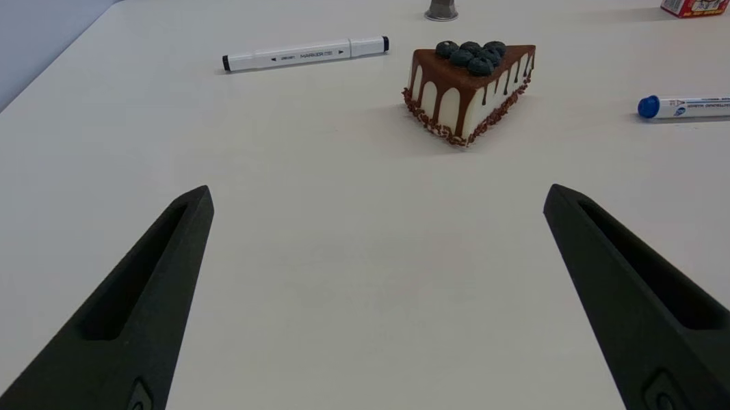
Guess how far the surface at (x=559, y=126) is from the lens. In millimetres, please. Reply in plain English. The depth is 320 mm.
How far away does the surface at (x=73, y=134) sit from the point where this was shot (millimetres)? Reply in plain English. I'd estimate 330 mm.
Estimate the distance from the camera to the surface at (x=198, y=141). In millimetres, please. Reply in plain English. Roughly 317 mm.
Let me know how far beyond the surface at (x=113, y=395) the surface at (x=40, y=217) sits along the viewing direction. In millimetres, please. Reply in plain English. By about 196 mm.
Hey, which is nearer the camera, the surface at (x=194, y=10) or the surface at (x=575, y=385)? Reply in plain English. The nearer one is the surface at (x=575, y=385).
For the log: distance between the surface at (x=575, y=385) and the surface at (x=73, y=134) (millimetres)? Reply in plain English. Around 366 mm, point to point.
The surface at (x=194, y=10) to the surface at (x=40, y=217), how far (millimetres)? Reply in plain English. They're about 363 mm apart.
